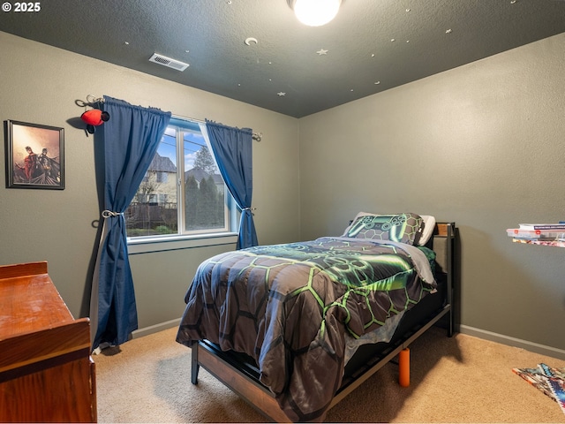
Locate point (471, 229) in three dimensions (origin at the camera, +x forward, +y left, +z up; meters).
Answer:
(2.42, -1.66, -0.15)

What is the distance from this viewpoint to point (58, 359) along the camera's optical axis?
1.96 ft

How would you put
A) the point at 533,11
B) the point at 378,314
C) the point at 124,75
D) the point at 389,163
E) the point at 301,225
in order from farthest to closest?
1. the point at 301,225
2. the point at 389,163
3. the point at 124,75
4. the point at 533,11
5. the point at 378,314

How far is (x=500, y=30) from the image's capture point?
6.37ft

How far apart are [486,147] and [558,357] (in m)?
1.67

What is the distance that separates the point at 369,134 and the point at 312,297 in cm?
234

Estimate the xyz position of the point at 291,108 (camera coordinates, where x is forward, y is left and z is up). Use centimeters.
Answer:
(341, -11, 128)

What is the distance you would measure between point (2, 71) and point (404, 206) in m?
3.41

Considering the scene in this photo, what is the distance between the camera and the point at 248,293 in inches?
55.3

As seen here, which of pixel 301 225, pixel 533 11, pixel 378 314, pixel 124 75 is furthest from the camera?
pixel 301 225

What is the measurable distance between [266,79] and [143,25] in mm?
1117

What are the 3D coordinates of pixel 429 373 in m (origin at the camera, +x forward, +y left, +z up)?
(1.85, -0.98, -1.08)

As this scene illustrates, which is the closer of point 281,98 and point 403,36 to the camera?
point 403,36

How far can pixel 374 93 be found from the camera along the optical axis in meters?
2.97

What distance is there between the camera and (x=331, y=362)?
1.14 metres

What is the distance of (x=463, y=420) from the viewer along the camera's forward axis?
1427 millimetres

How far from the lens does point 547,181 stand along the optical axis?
6.80 ft

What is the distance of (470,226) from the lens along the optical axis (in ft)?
7.97

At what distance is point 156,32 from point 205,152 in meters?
1.28

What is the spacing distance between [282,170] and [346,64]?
1534mm

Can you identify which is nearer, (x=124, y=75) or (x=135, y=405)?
(x=135, y=405)

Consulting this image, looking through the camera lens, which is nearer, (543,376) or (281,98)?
(543,376)

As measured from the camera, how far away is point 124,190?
7.60ft
